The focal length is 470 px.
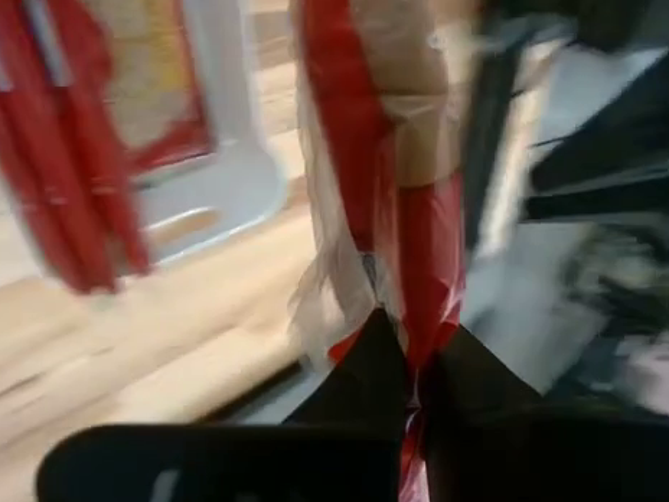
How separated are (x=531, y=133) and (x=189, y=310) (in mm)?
516

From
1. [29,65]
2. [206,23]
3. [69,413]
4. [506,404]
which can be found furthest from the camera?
[69,413]

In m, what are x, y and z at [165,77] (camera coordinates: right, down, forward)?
(-0.098, -0.100, 0.274)

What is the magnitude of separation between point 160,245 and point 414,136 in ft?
0.95

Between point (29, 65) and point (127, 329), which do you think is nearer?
point (29, 65)

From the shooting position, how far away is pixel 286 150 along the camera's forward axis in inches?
14.98

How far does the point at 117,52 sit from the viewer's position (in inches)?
9.96

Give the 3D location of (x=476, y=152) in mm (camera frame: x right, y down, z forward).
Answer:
(173, -120, 564)

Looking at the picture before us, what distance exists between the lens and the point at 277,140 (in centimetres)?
36.9

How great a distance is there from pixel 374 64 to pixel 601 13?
421mm

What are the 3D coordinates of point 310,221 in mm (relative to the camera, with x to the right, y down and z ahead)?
(-22, -27, 438)

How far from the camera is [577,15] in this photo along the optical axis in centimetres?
42.1

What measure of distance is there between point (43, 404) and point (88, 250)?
0.20 meters

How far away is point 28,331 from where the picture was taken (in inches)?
12.04

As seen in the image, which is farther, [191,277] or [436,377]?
[191,277]

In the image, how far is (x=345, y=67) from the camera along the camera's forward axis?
8.9 cm

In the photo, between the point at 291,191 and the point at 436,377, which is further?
the point at 291,191

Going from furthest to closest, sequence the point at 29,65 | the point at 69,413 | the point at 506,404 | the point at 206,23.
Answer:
the point at 69,413 > the point at 206,23 > the point at 29,65 > the point at 506,404

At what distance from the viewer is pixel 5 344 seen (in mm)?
299

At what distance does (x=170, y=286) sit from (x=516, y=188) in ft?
1.76

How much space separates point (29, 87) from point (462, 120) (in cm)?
45.2

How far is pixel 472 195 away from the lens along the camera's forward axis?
23.88 inches

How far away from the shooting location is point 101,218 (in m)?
0.19
